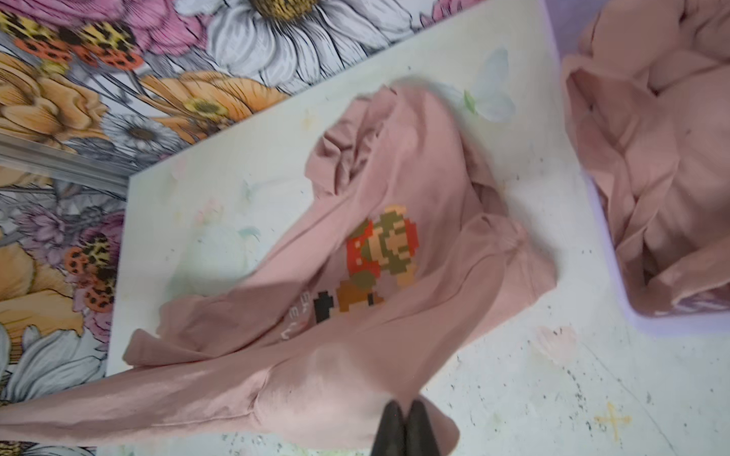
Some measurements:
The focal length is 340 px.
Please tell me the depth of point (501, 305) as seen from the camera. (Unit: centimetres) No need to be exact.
30
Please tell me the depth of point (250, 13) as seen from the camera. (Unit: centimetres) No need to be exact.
43
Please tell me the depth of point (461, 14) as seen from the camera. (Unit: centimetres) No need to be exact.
40
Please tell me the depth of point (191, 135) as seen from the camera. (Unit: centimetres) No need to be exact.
69
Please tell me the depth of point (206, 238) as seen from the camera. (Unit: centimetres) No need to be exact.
62
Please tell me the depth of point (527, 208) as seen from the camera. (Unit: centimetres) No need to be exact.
32
